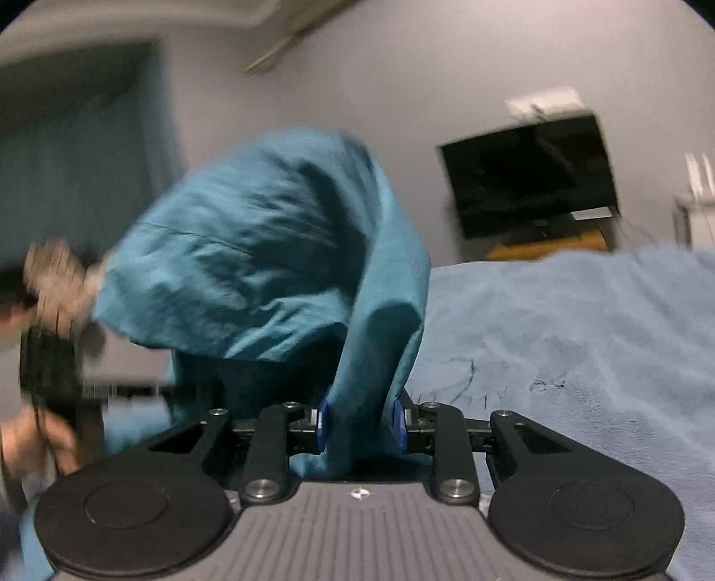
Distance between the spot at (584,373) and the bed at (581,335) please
81mm

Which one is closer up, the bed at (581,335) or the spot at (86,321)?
the bed at (581,335)

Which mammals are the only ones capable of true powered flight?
Bats

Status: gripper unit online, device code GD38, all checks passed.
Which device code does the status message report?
The device code is GD38.

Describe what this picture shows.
A gripper holds up a piece of teal fabric in front of a pale blue cloth-covered surface, with a dark screen by the wall behind and a blurry hand and black device at the left.

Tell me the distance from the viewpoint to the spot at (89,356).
1185mm

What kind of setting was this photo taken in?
An indoor room

